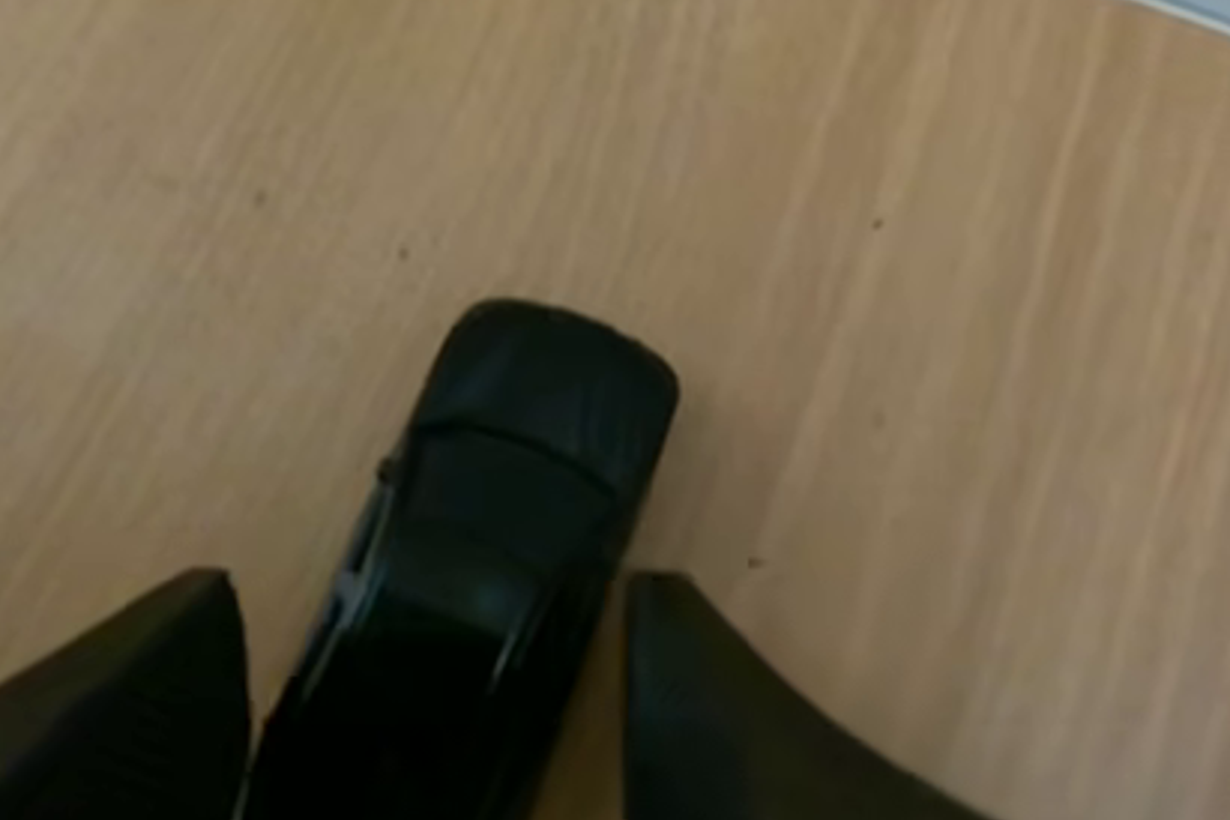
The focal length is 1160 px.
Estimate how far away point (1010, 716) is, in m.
0.129
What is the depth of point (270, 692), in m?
0.133
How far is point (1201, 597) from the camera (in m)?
0.132
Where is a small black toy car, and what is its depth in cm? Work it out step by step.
Pixel: (483, 567)
Endpoints: (338, 578), (578, 670)
Apparent size = sqrt((578 - 338)**2 + (670 - 578)**2) = 257 px
Physical size ~ 2.6 cm
Depth = focal length * physical size / apparent size = 1160 * 2.6 / 257 = 11.7 cm
